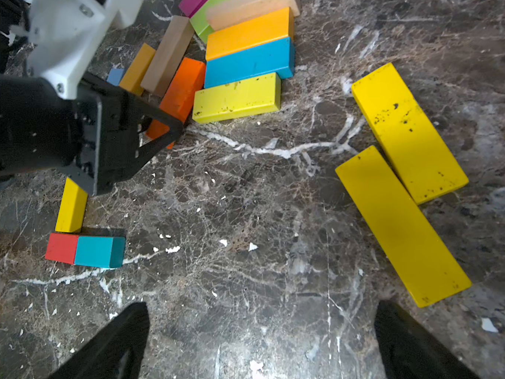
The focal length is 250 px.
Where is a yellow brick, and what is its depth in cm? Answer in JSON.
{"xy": [250, 96], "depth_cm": 22.4}
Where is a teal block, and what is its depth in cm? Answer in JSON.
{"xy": [100, 251], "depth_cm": 26.3}
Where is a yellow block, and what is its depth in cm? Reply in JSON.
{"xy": [430, 272], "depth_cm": 14.2}
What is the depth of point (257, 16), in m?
0.24
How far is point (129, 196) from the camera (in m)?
0.28
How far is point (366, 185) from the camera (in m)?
0.17
